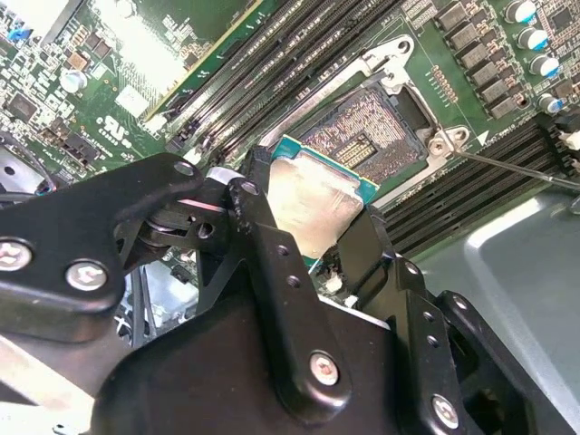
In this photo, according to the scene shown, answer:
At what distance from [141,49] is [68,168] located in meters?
0.083

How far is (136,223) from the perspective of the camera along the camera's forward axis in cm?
8.5

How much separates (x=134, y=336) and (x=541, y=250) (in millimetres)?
222

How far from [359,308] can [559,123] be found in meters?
0.136

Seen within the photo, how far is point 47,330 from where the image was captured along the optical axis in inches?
2.19

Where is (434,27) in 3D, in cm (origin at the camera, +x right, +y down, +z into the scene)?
(6.5, -8.4, 15.9)

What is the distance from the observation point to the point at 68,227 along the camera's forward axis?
67mm

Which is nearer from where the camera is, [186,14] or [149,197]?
[149,197]

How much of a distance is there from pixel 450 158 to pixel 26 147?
22.9cm

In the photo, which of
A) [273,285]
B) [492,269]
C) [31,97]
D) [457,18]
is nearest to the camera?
[273,285]

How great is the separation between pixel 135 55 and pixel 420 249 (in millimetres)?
192

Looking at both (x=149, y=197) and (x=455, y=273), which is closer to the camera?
(x=149, y=197)

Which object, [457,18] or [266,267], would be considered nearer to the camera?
[266,267]

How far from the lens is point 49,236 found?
0.206 feet

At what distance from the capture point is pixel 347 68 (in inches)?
6.61

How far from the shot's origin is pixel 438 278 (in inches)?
8.58

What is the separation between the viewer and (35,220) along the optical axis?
6.4 centimetres

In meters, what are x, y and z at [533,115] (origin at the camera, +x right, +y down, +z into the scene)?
(0.124, -0.051, 0.180)

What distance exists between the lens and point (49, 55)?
16.7 cm

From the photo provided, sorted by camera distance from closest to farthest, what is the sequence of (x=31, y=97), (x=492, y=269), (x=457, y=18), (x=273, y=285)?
(x=273, y=285), (x=457, y=18), (x=31, y=97), (x=492, y=269)

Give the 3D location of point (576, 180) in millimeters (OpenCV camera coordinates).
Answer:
(159, -19, 196)

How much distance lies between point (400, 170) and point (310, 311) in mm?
142

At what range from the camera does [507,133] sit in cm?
18.6
